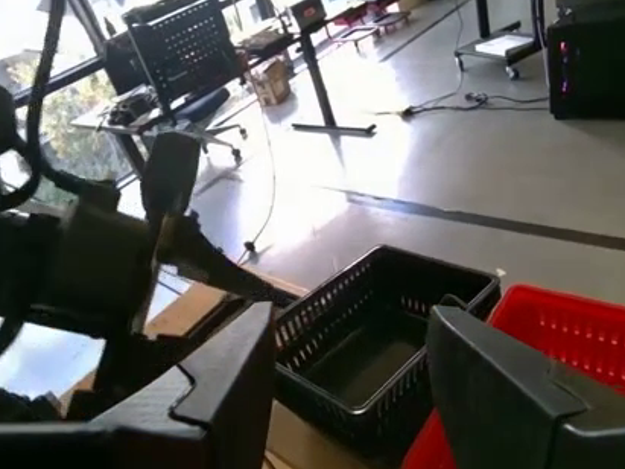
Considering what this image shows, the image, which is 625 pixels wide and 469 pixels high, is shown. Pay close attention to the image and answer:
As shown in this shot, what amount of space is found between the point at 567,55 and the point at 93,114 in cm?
263.3

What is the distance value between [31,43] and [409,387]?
3.637 metres

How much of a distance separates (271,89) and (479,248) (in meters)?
2.836

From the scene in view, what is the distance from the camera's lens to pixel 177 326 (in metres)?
0.770

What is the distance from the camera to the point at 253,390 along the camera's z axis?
0.078 m

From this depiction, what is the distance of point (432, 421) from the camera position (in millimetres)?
277

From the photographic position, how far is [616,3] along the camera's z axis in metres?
2.498

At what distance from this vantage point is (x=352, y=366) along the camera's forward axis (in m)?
0.446

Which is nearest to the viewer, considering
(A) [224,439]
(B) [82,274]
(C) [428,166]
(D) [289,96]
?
(A) [224,439]

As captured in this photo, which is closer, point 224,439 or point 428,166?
point 224,439

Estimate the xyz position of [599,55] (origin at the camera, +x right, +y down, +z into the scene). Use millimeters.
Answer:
(1451, -902, 2494)

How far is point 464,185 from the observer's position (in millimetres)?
2488

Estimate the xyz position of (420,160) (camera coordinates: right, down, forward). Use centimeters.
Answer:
(61.2, -41.8, 281.3)

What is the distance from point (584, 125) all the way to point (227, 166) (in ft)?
7.462

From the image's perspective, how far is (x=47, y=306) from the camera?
25.6 cm

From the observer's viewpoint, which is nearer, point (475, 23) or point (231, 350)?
point (231, 350)

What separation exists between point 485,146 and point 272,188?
4.173 ft

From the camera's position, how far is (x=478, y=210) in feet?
7.450

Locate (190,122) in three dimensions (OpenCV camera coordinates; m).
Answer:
(-0.894, -0.819, 3.613)

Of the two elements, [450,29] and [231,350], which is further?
[450,29]

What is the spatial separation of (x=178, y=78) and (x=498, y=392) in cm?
253.4

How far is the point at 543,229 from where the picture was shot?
2.032 metres

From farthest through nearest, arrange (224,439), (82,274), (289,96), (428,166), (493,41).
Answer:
(289,96)
(493,41)
(428,166)
(82,274)
(224,439)
